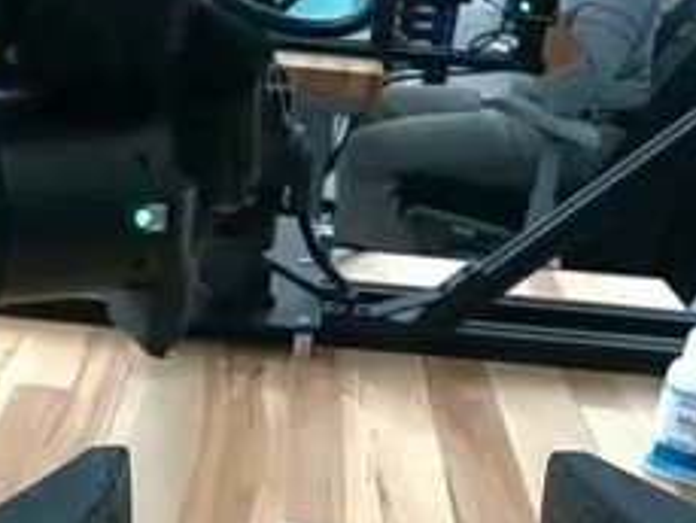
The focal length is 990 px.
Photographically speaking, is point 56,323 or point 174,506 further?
point 56,323

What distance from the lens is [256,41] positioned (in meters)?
0.26

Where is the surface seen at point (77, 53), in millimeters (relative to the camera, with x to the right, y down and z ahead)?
(-63, -48, 226)

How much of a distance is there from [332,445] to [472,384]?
13.5 cm

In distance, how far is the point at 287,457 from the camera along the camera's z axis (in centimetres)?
55.9

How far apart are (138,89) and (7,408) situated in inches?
15.35

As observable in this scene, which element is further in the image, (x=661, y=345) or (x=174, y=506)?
(x=661, y=345)

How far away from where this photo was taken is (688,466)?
59.2 cm

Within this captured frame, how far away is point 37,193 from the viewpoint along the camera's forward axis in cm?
22.2

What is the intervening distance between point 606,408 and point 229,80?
47.7cm

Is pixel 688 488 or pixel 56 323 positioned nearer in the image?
pixel 688 488

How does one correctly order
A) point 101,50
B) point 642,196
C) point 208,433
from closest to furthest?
point 101,50 → point 208,433 → point 642,196

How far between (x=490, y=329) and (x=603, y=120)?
1098 mm

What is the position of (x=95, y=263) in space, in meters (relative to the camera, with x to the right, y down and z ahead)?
(-0.061, 0.000, 0.234)

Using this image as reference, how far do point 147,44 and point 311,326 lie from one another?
45.6cm

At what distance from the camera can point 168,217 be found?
23.8 cm

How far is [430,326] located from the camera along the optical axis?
2.315ft

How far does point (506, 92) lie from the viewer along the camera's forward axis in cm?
172.4

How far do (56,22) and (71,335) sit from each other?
477 mm

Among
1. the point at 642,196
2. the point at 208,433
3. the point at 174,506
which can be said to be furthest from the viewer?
the point at 642,196

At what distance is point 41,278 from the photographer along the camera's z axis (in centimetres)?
23.1

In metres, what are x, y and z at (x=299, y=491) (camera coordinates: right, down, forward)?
(-0.027, 0.126, 0.531)

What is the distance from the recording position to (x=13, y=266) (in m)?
0.23
